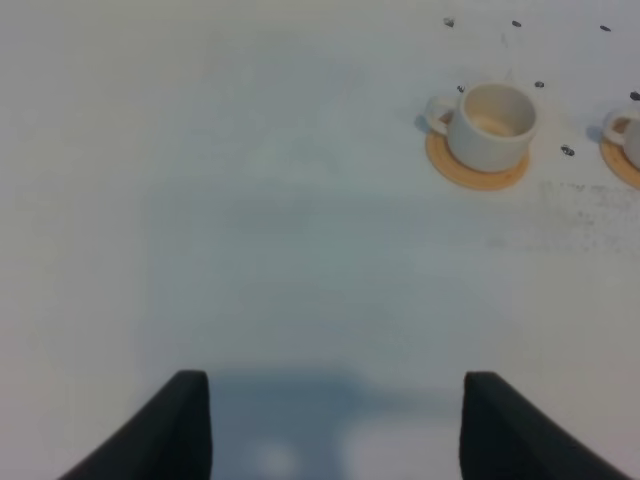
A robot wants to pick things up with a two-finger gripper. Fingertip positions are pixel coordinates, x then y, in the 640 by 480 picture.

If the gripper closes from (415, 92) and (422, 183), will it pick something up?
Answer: No

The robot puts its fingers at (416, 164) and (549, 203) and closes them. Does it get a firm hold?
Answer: No

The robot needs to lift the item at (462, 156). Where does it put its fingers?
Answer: [[420, 104], [538, 154]]

